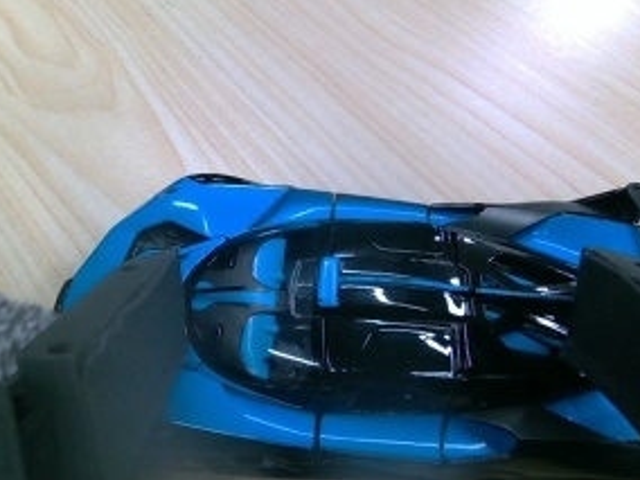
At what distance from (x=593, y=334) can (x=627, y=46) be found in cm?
18.6

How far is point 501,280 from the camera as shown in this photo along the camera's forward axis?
103 mm

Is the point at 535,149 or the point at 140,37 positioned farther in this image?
the point at 140,37

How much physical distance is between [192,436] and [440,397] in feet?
0.155

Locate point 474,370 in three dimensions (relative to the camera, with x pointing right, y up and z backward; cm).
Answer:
(3.0, -2.5, -9.4)

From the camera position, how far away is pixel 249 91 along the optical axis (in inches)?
7.17

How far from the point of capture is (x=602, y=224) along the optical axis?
0.116 metres

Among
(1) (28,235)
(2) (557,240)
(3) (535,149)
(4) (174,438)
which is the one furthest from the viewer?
(3) (535,149)

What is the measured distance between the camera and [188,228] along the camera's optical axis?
0.390 ft

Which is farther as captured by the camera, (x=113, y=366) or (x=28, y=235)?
(x=28, y=235)

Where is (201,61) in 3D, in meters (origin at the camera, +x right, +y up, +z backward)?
(-0.045, 0.068, -0.190)

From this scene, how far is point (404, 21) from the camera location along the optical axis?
0.696 ft

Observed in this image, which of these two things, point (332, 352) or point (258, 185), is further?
point (258, 185)

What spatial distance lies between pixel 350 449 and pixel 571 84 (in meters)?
0.172

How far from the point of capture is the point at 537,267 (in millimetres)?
107

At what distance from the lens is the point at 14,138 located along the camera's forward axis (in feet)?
0.537

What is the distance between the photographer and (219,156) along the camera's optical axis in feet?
0.534

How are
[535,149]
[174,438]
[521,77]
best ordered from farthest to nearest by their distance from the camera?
[521,77] → [535,149] → [174,438]

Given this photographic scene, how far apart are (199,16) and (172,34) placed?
0.053 feet

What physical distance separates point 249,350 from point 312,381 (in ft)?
0.048

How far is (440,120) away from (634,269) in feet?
0.367

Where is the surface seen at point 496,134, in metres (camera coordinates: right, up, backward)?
(0.064, 0.038, -0.175)

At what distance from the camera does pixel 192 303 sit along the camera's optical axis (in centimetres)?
10.7
